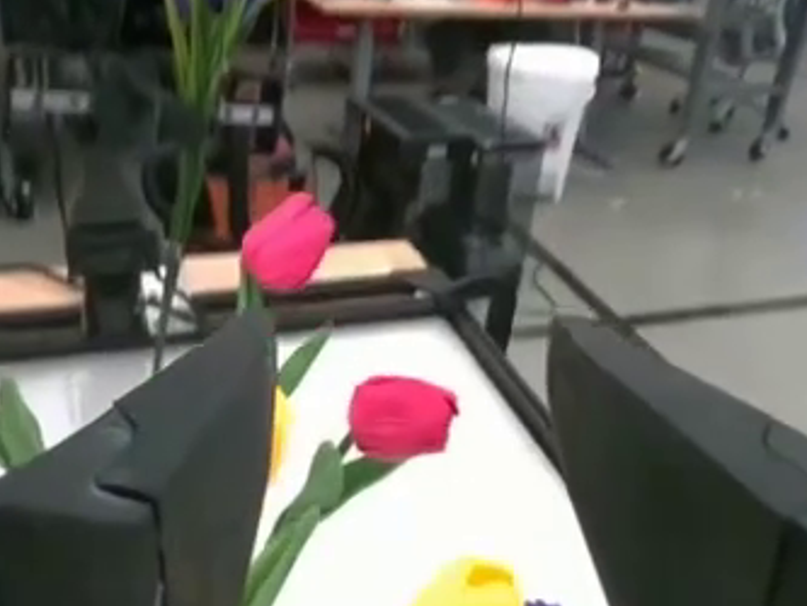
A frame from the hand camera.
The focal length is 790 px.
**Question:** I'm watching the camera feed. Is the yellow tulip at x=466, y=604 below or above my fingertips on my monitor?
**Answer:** Below

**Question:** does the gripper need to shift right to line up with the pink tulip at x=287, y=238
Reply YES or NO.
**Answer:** NO

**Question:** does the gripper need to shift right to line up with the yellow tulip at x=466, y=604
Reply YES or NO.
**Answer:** YES

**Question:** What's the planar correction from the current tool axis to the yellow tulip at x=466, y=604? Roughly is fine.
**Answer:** Right: 1 inch, down: 4 inches

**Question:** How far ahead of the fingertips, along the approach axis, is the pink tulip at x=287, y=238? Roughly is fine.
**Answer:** About 9 inches

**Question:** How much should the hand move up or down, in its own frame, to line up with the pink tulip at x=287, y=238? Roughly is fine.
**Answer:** Down: 3 inches

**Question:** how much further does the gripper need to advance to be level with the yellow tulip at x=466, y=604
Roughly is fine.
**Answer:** About 2 inches

